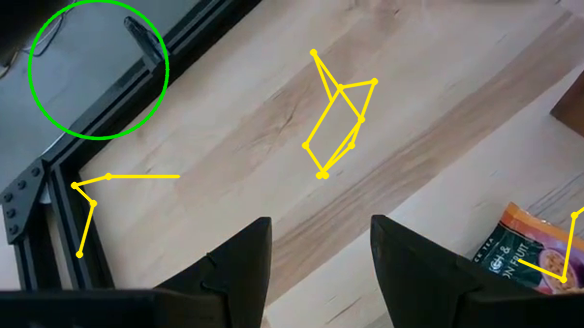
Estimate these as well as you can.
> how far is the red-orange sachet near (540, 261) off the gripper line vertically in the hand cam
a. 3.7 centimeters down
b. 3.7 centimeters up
a
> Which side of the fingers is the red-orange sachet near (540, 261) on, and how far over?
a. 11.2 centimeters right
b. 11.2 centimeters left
a
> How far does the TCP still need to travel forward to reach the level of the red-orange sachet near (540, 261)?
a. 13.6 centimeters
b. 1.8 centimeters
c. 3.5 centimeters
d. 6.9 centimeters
c
